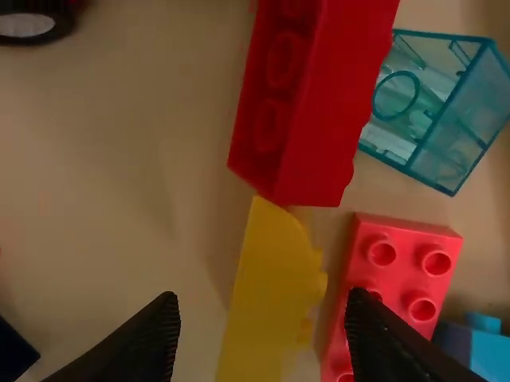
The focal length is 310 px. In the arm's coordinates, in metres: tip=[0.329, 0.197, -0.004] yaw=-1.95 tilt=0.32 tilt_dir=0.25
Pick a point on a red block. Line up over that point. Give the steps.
Red block: pixel (322, 120)
Going straight down, the gripper lands at: (263, 306)
Gap right in the picture ≈ 0.016 m
Gap up in the picture ≈ 0.055 m
Picture right, in the arm's axes = (cos(yaw), sin(yaw)) = (cos(-1.95), sin(-1.95)) = (-0.370, -0.929)
Picture up, in the arm's axes = (-sin(yaw), cos(yaw)) = (0.929, -0.370)
Move = gap right × picture right + gap up × picture up = 0.016 × (-0.370, -0.929) + 0.055 × (0.929, -0.370) = (0.045, -0.035) m
Target = tip + move = (0.329, 0.197) + (0.045, -0.035) = (0.374, 0.162) m
Distance to move = √(0.045² + (-0.035)²) = 0.057 m
Lined up already (within 0.02 m)? 0.057 ≥ 0.02, so no
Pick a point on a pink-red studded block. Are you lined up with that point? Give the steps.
Pink-red studded block: pixel (398, 274)
Going straight down, the gripper lands at: (263, 306)
Gap right in the picture ≈ 0.041 m
Gap up in the picture ≈ 0.009 m
Picture right, in the arm's axes = (cos(yaw), sin(yaw)) = (cos(-1.95), sin(-1.95)) = (-0.370, -0.929)
Picture up, in the arm's axes = (-sin(yaw), cos(yaw)) = (0.929, -0.370)
Move = gap right × picture right + gap up × picture up = 0.041 × (-0.370, -0.929) + 0.009 × (0.929, -0.370) = (-0.007, -0.041) m
Target = tip + move = (0.329, 0.197) + (-0.007, -0.041) = (0.322, 0.156) m
Distance to move = √((-0.007)² + (-0.041)²) = 0.042 m
Lined up (within 0.02 m)? 0.042 ≥ 0.02, so no
